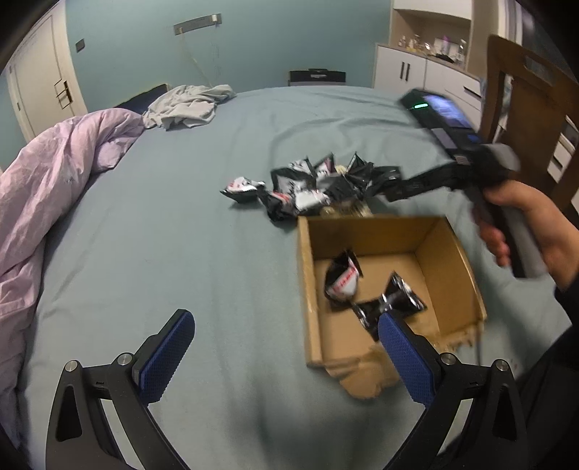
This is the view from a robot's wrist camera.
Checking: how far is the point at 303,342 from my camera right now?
21.9 cm
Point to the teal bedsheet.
181,234
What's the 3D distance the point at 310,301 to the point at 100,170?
68.1 cm
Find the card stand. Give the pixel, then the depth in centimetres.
There isn't a card stand in this view.
